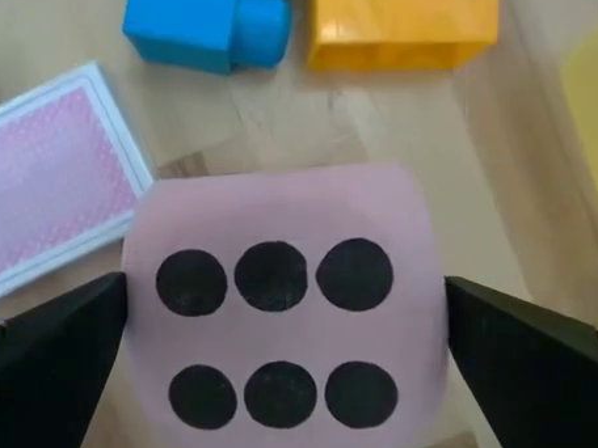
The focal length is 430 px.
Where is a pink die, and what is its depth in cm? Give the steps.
Position in the image: (287, 326)
Edges: (129, 318), (445, 305)
Span in pixels = sqrt((445 - 129)**2 + (318 - 305)**2) = 316 px
Real span ~ 7.6 cm
Depth = focal length * real span / span in pixels = 430 * 7.6 / 316 = 10.3 cm
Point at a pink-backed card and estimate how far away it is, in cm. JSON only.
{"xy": [22, 186], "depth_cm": 16.0}
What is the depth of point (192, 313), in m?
0.104
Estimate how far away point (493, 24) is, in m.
0.147
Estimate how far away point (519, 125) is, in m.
0.178
